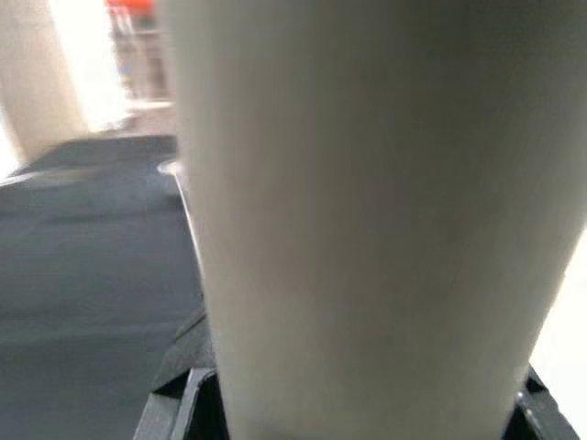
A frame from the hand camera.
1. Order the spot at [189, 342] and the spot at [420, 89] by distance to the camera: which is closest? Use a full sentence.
Weighing the spot at [189, 342] against the spot at [420, 89] for camera distance, the nearer is the spot at [420, 89].
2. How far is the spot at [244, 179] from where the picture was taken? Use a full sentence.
The camera is separated from the spot at [244, 179] by 46 mm.
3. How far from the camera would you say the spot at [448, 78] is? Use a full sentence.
The spot at [448, 78] lies at roughly 37 mm from the camera.
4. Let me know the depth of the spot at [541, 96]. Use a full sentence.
From the look of it, the spot at [541, 96] is 38 mm from the camera.
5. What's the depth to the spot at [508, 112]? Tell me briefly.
The spot at [508, 112] is at a depth of 38 mm.
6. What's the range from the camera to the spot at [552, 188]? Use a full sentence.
Measured from the camera, the spot at [552, 188] is 43 mm away.
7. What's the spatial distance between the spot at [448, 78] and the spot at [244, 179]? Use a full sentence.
Measured point to point, the spot at [448, 78] and the spot at [244, 179] are 25 mm apart.
